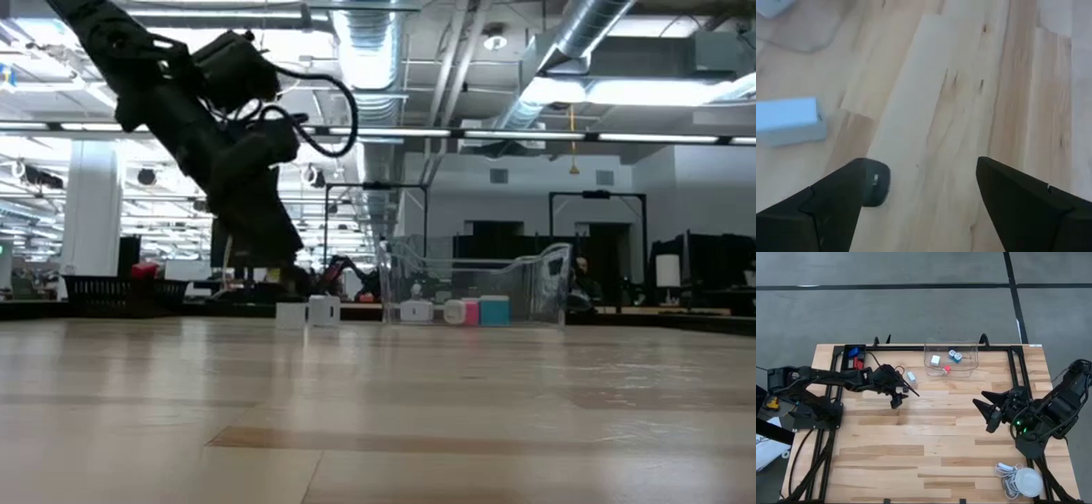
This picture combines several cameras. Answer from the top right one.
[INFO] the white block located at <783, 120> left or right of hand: Left
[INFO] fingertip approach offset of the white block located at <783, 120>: 49 millimetres
